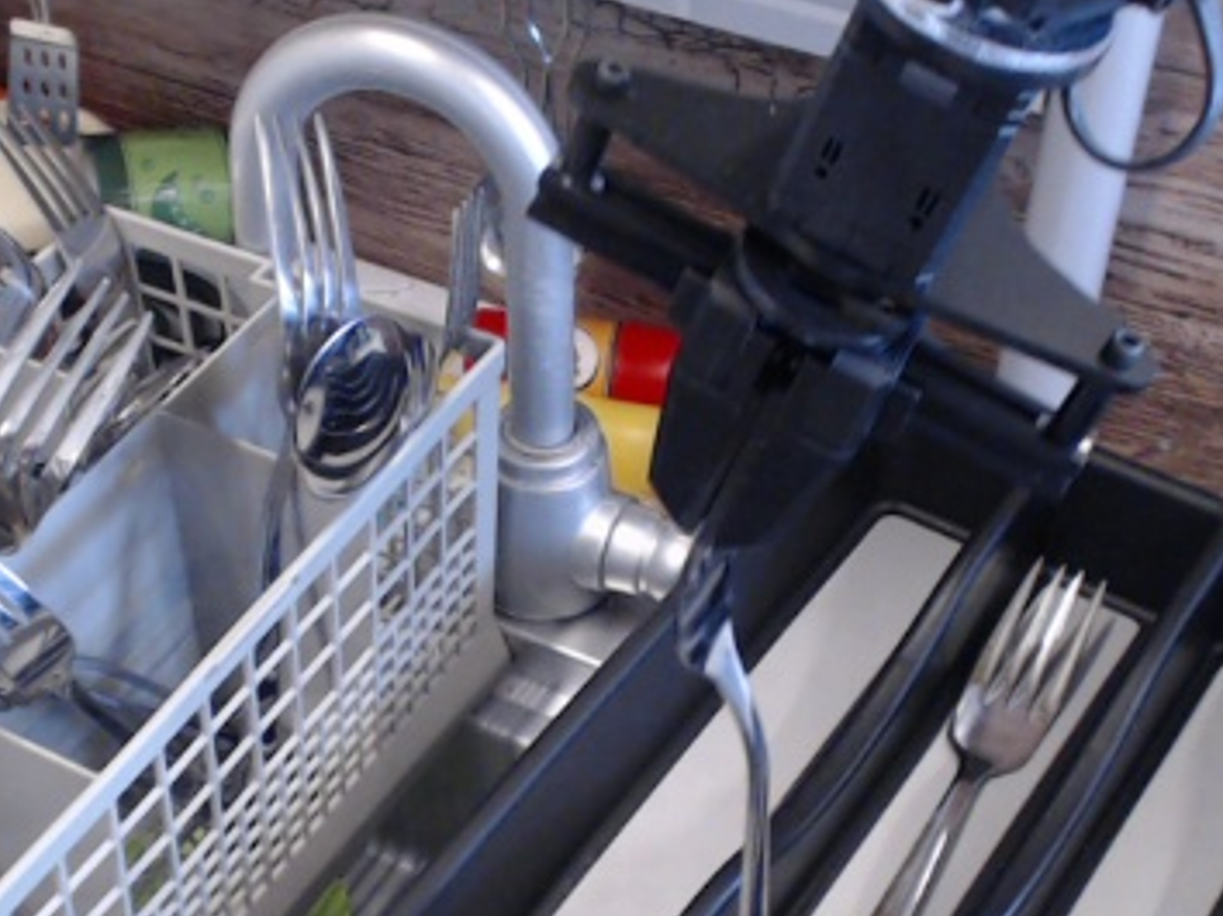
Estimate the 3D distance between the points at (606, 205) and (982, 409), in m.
0.070
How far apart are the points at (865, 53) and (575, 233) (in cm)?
6.6
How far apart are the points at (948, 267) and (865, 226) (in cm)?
1.8
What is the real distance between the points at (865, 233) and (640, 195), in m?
0.045
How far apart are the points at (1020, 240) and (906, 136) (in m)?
0.041
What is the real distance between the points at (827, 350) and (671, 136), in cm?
4.3
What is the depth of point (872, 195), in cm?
31.5
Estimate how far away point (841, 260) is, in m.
0.321
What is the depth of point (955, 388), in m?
0.339
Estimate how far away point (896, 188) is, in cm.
31.2
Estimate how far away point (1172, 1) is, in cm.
28.8
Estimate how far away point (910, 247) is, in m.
0.317
